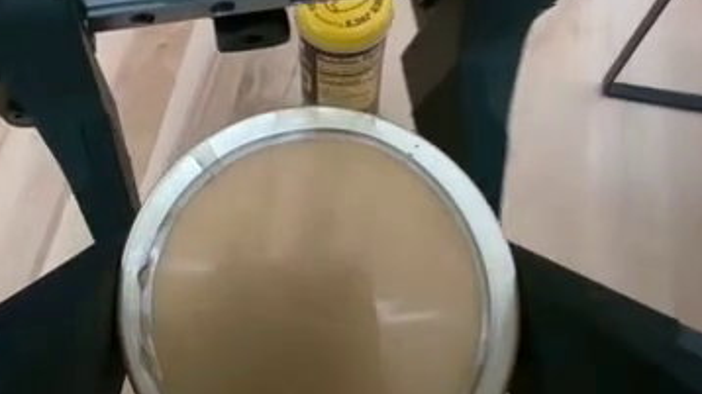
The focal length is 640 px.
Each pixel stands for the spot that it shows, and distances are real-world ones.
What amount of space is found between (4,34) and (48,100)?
1.7 cm

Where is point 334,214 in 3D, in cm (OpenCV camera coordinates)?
(-0.3, 0.3, 9.7)

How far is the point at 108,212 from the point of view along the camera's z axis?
0.133 m

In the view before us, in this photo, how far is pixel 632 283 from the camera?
37.8 centimetres

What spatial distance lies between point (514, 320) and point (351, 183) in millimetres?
30

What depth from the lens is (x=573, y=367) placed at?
0.283 feet

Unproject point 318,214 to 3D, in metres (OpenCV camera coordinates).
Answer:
(-0.005, 0.003, 0.096)

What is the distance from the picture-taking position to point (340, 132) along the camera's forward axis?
0.100 meters

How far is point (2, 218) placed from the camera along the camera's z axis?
37.7 centimetres

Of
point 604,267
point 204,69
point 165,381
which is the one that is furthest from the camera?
point 204,69

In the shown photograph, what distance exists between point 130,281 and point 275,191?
0.99 inches

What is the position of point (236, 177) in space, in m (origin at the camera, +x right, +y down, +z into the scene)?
(-0.018, -0.003, 0.096)

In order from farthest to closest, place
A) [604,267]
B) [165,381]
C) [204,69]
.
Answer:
1. [204,69]
2. [604,267]
3. [165,381]

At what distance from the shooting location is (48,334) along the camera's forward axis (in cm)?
6.6

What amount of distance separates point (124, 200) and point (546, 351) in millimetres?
89

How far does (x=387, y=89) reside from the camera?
16.56 inches

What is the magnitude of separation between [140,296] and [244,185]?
0.074ft

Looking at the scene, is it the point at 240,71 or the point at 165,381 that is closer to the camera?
the point at 165,381

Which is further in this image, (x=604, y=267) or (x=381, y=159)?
(x=604, y=267)

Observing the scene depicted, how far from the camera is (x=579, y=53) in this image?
1.428 ft

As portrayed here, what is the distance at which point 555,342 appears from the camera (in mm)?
90

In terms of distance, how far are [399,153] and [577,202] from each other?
12.55 inches

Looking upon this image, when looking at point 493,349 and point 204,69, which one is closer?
point 493,349
